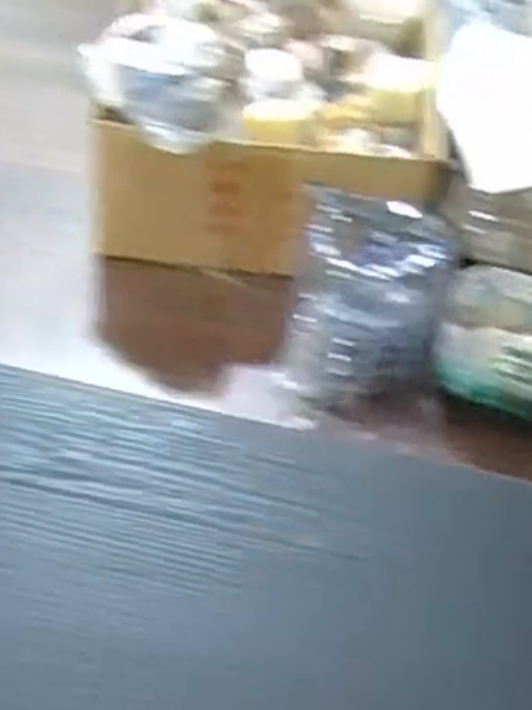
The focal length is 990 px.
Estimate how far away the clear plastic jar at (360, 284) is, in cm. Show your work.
Edges: (368, 196), (336, 409)
Real span ≈ 14.4 cm
Span in pixels = sqrt((368 - 336)^2 + (409 - 196)^2) = 215 px
Depth = focal length * real span / span in pixels = 990 * 14.4 / 215 = 66.3 cm
